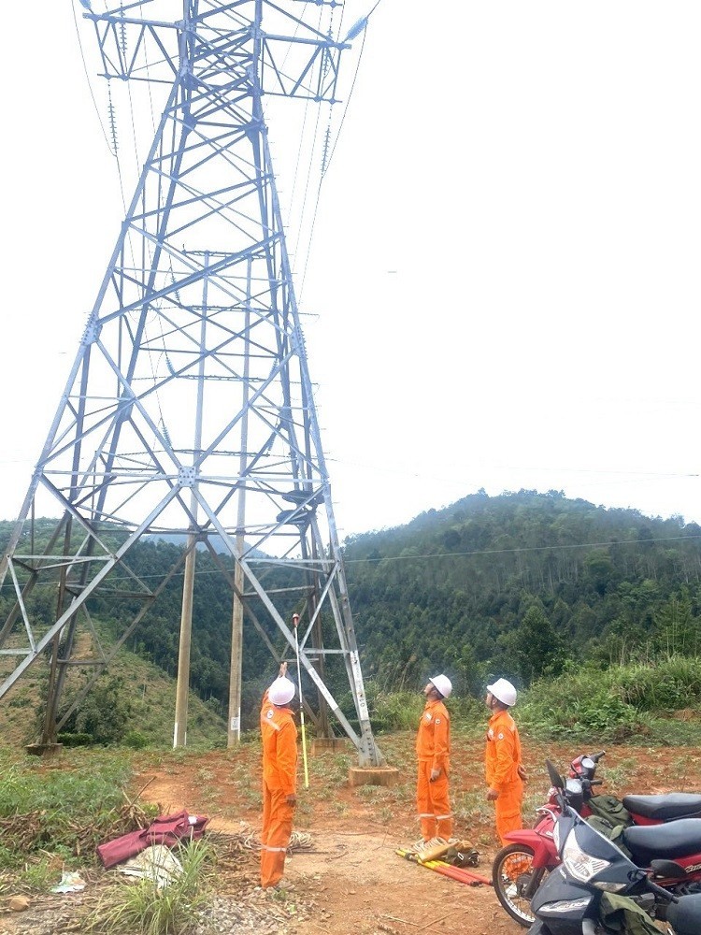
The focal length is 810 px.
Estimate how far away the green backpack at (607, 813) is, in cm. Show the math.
Opposite edges: (589, 799), (632, 823)
True size ≈ 33.2 cm
Size in pixels = √((632 − 589)² + (823 − 799)²) = 49 px
Depth = focal length × true size ÷ size in pixels = 810 × 33.2 ÷ 49 = 548.8 cm
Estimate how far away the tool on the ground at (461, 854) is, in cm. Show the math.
Opposite edges: (443, 857), (479, 857)
True size ≈ 33.6 cm
Size in pixels = 479 − 443 = 36 px
Depth = focal length × true size ÷ size in pixels = 810 × 33.6 ÷ 36 = 756.0 cm
